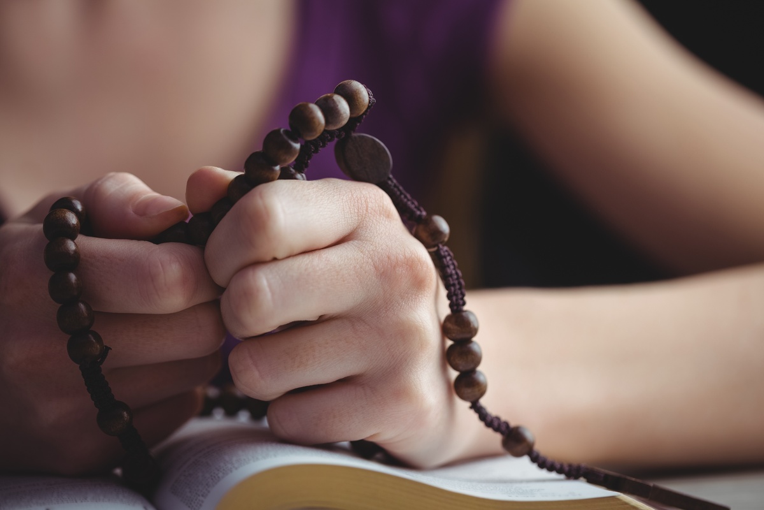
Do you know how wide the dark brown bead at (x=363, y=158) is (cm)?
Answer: Around 1.5 centimeters.
